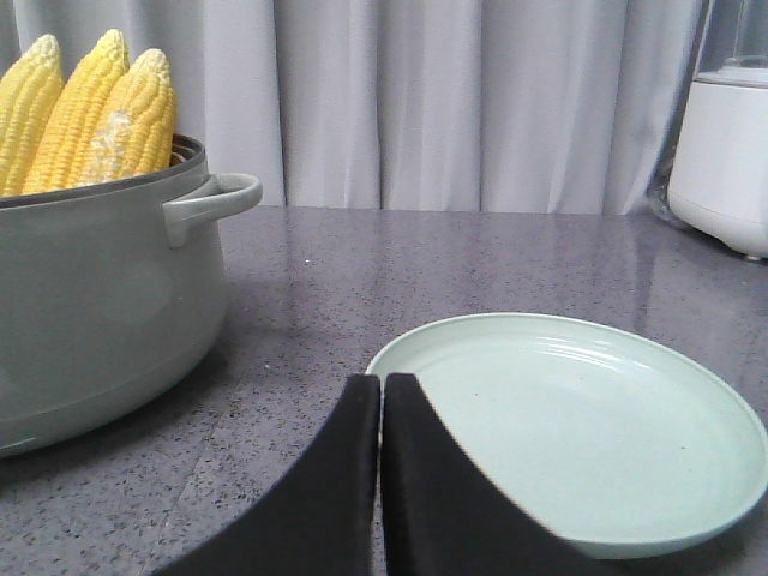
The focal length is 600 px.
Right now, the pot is 21 centimetres from the gripper tips.
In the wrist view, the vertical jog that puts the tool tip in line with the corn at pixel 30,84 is 4 centimetres up.
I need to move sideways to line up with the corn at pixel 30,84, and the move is 23 centimetres to the left.
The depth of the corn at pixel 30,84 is 40 centimetres.
